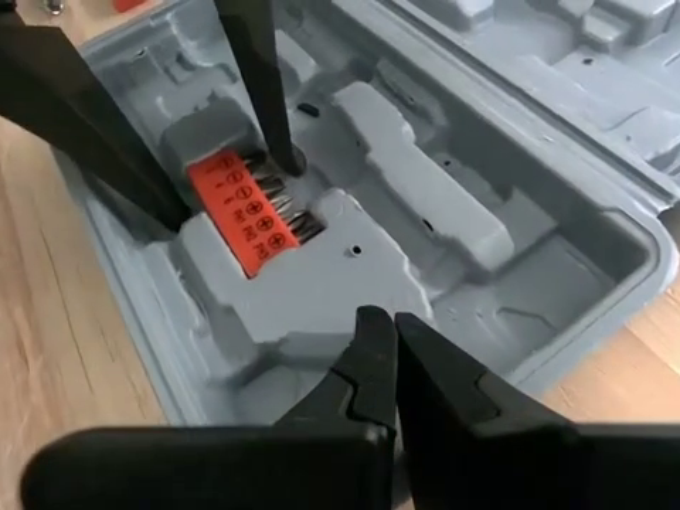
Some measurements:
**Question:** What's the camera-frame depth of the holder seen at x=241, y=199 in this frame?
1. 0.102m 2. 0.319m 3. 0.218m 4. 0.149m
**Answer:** 4

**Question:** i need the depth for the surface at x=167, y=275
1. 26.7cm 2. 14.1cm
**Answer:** 2

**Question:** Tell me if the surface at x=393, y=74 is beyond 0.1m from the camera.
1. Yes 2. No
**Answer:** 1

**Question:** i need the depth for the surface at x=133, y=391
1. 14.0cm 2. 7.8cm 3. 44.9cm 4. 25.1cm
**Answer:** 1

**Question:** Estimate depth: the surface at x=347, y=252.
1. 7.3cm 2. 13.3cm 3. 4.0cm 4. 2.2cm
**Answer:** 2

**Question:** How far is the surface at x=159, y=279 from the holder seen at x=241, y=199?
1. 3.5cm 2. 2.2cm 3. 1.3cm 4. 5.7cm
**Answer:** 1

